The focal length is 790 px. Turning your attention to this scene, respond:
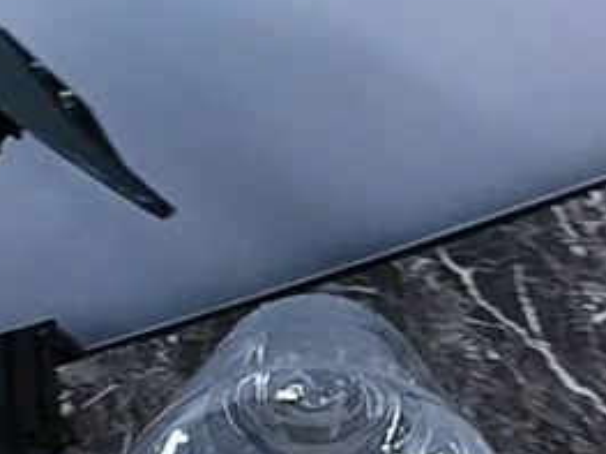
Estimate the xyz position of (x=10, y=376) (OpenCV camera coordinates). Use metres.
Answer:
(-0.254, 0.132, 0.647)

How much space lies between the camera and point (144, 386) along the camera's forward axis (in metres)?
0.632

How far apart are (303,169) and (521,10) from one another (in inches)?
8.91

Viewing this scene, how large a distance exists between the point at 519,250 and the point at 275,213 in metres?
0.216

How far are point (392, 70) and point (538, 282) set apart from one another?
21.5 centimetres

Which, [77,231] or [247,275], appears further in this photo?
[247,275]

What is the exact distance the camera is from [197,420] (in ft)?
0.364

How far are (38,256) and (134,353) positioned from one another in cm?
11.6

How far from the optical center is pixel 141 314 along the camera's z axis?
713mm

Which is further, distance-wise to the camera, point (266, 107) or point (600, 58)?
point (600, 58)

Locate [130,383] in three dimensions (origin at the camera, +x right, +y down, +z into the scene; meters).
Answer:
(-0.143, 0.130, 0.637)

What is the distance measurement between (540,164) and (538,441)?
0.977 feet

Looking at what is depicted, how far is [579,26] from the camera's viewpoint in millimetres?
645

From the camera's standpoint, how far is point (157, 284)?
0.695 m

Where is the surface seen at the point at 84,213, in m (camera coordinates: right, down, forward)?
(-0.178, -0.010, 0.627)

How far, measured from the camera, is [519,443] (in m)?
0.539

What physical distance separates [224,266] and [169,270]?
5.0 centimetres

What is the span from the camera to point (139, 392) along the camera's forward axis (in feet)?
2.060

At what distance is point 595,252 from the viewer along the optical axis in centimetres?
65.6

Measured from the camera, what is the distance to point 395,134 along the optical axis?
2.171 ft

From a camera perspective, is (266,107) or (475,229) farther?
(475,229)
